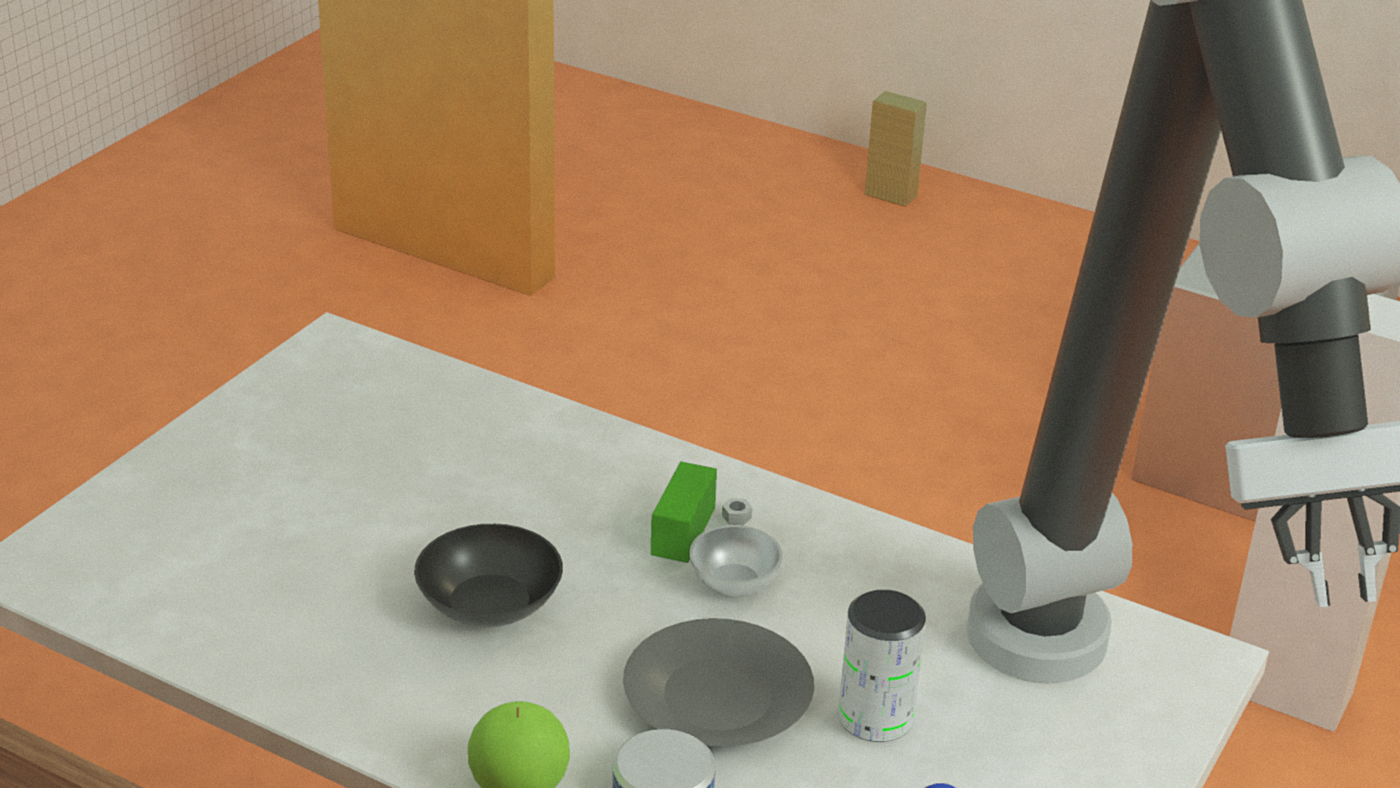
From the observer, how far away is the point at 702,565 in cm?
200.5

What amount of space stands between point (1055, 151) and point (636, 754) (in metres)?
2.86

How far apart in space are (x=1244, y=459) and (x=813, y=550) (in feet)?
2.10

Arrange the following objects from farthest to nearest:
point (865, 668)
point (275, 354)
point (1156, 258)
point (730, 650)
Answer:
point (275, 354)
point (730, 650)
point (865, 668)
point (1156, 258)

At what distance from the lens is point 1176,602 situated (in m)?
3.35

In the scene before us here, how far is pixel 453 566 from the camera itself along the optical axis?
1987mm

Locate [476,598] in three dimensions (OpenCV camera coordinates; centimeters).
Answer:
(-20.7, 18.9, 196.7)

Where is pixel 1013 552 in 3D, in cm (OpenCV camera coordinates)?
(27.2, 13.8, 184.6)

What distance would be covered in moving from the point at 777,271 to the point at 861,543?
7.011 ft

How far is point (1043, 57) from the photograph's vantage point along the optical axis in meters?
4.30

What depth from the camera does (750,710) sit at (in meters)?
1.85

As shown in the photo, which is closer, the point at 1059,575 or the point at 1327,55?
the point at 1059,575

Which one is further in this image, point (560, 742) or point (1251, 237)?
point (560, 742)

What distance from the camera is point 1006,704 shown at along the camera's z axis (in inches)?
73.89

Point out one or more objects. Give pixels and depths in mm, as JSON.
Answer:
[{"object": "plate", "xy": [719, 681], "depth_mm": 1883}, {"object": "nut", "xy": [737, 511], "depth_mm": 2076}]

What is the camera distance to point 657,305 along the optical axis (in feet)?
13.27

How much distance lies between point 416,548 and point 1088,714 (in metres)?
0.65

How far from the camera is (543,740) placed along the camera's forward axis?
171.9 cm
